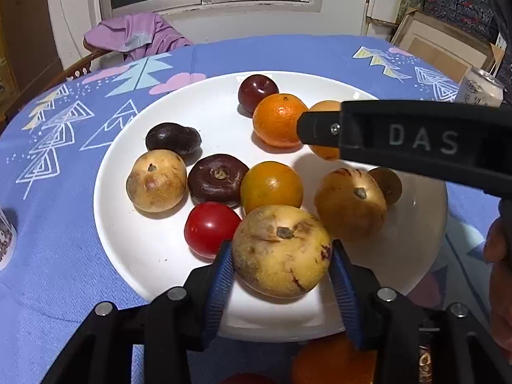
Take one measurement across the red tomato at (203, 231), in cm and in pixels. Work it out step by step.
True size ≈ 3.1 cm
Endpoints: (189, 248), (228, 206)
Apparent size = √((228 − 189)² + (248 − 206)²) = 57 px
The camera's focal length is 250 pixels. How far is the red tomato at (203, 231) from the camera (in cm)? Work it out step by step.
Distance from the camera = focal length × true size / apparent size = 250 × 3.1 / 57 = 13.6 cm
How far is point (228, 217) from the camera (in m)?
0.131
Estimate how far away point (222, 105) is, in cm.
24.6
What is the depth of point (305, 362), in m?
0.086
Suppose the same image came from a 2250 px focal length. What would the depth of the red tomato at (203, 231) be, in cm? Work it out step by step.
Distance from the camera = focal length × true size / apparent size = 2250 × 3.1 / 57 = 122.4 cm
